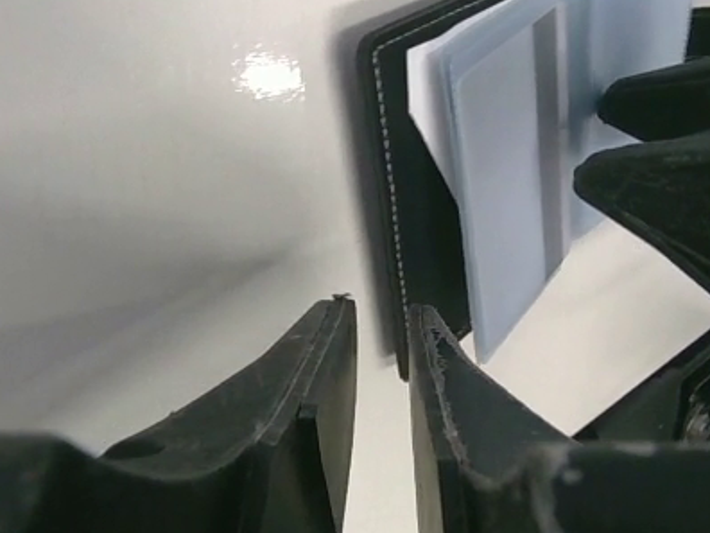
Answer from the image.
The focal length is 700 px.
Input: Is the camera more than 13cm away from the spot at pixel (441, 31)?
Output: yes
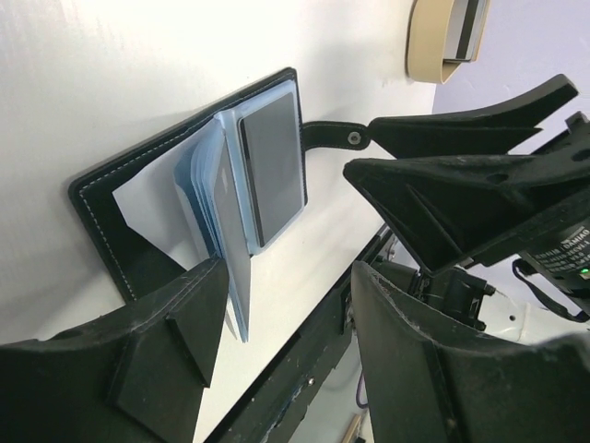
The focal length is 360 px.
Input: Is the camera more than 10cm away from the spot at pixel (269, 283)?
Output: yes
